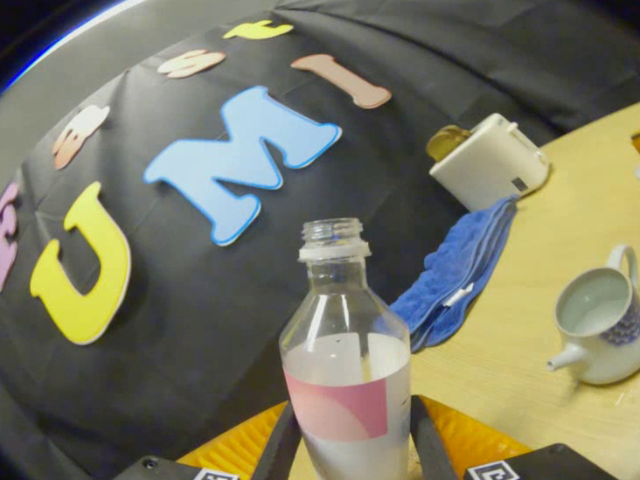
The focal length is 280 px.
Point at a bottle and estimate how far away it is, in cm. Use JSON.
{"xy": [346, 337], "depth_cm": 10.5}
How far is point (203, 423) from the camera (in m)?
0.44
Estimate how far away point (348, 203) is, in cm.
53.6
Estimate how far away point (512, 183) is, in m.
0.43
